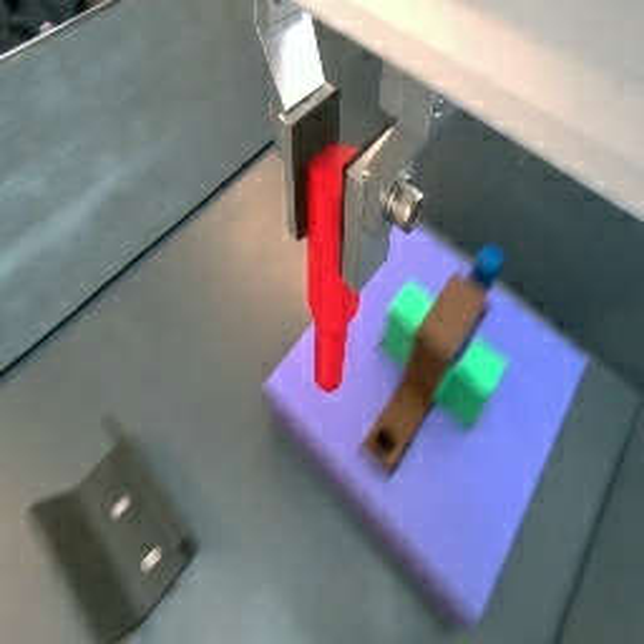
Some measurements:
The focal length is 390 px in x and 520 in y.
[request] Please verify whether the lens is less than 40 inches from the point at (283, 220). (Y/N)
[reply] Y
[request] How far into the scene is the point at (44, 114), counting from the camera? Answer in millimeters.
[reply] 442 millimeters
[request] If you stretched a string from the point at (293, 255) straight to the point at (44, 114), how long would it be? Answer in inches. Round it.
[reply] 12 inches
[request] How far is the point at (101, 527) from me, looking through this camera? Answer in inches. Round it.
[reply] 14 inches
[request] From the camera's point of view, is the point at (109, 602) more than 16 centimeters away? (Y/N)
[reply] Y
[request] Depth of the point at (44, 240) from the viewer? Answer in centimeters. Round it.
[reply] 44 centimeters
